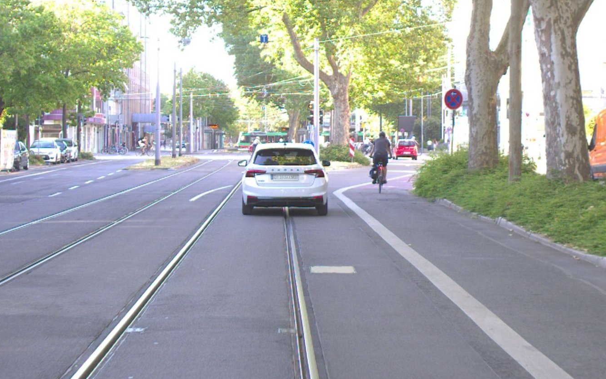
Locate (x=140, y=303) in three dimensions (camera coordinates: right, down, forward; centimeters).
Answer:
(-147, 102, 1397)

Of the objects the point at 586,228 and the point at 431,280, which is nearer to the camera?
the point at 431,280

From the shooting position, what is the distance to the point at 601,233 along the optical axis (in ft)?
68.6

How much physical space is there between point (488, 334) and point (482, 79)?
2602 centimetres

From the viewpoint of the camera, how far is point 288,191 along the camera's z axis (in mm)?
29852

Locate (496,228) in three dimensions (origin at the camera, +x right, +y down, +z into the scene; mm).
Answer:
(3264, 647, 26224)

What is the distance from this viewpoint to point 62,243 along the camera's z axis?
71.0ft

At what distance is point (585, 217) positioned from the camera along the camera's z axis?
22.2m

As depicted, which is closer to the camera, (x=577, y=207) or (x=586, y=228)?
(x=586, y=228)

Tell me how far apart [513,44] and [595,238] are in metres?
17.6

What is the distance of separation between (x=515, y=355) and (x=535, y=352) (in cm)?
27

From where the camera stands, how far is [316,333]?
1232 cm

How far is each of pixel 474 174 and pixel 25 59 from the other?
1668 inches

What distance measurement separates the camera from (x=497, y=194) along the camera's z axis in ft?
103

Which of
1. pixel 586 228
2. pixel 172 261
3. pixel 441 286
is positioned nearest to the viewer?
pixel 441 286

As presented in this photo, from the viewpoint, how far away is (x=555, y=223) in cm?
2428

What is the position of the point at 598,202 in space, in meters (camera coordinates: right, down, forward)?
(4.36, 0.19, 22.88)

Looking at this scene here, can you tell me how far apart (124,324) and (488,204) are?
1978 centimetres

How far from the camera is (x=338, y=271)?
1754 cm

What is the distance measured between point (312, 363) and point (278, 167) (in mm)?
19391

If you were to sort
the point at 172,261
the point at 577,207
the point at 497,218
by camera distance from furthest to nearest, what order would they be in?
1. the point at 497,218
2. the point at 577,207
3. the point at 172,261

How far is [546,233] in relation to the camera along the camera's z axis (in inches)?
943

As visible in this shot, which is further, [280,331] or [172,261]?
[172,261]
